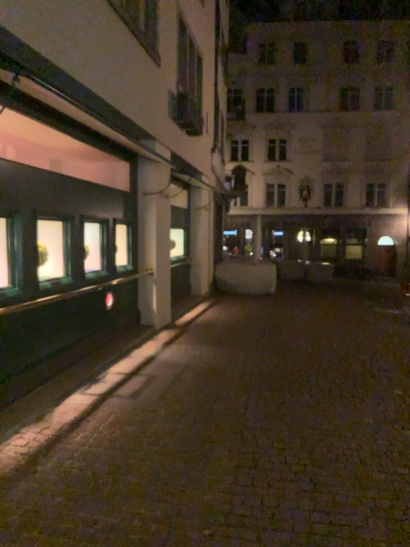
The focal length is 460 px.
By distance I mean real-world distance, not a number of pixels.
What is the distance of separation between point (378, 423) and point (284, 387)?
1.08m

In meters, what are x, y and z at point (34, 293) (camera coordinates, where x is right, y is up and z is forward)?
(-1.64, -0.24, 4.45)

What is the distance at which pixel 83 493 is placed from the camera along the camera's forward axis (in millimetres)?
2785

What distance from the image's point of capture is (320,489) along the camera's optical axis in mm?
2924

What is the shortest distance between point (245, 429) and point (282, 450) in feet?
1.41

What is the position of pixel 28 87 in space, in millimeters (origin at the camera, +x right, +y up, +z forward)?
(-1350, 1377, 3520)

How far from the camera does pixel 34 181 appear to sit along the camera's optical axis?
4.36m

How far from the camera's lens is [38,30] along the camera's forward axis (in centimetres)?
382

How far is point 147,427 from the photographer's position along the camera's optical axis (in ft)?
12.2

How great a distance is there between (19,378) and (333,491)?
9.30 ft

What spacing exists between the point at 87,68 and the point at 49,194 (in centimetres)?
133

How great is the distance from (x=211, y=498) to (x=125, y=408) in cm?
147

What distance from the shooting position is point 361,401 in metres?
4.50

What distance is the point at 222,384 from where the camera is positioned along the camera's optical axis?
4.82 meters

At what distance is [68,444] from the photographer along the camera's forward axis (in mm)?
3383

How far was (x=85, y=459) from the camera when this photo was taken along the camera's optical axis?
318 cm

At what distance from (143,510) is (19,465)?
97cm

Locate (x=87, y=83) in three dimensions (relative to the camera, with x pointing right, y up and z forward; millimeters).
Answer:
(-1180, 1862, 4652)
